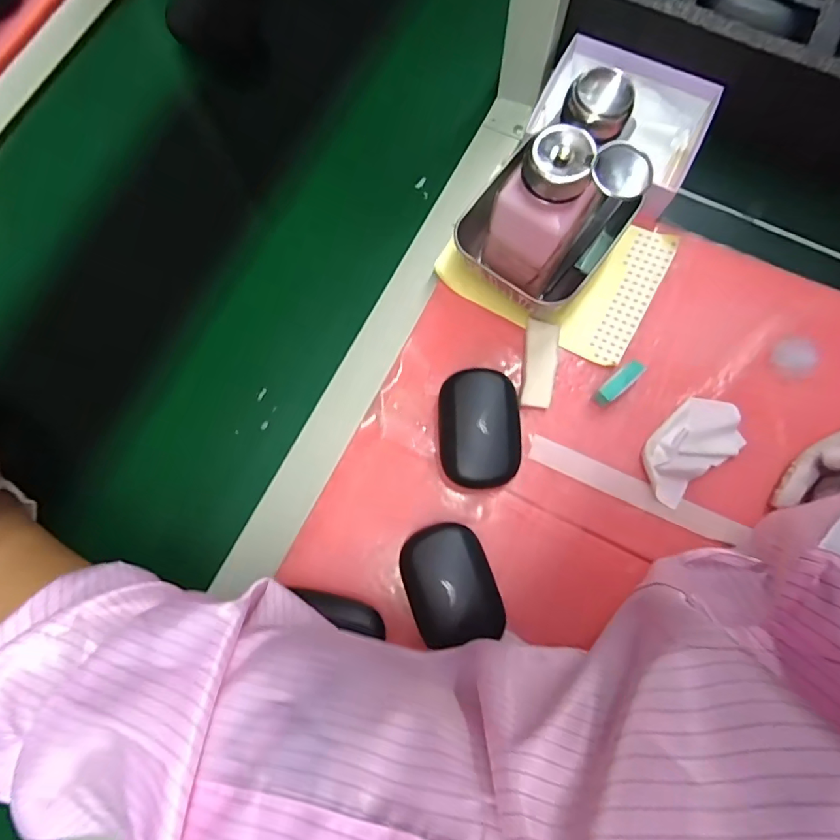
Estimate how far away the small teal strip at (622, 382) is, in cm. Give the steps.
Edge pixels: (597, 403), (641, 362)
Physical size: about 4.5 cm
Apparent size = sqrt((641 - 597)^2 + (403 - 362)^2) = 60 px
Focal length: about 480 px
Distance = focal length * physical size / apparent size = 480 * 4.5 / 60 = 36.0 cm
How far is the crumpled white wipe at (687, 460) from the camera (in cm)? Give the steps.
Edge pixels: (650, 486), (738, 408)
Physical size: about 8.8 cm
Apparent size = sqrt((738 - 650)^2 + (486 - 408)^2) = 118 px
Distance = focal length * physical size / apparent size = 480 * 8.8 / 118 = 35.8 cm
